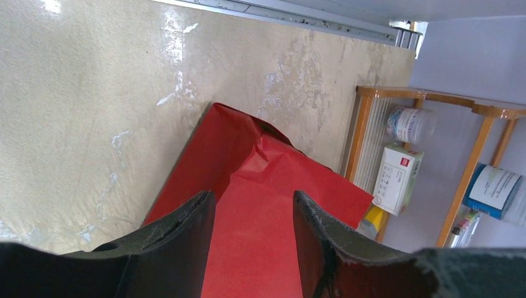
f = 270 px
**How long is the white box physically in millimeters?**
115 millimeters

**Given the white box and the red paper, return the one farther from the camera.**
The white box

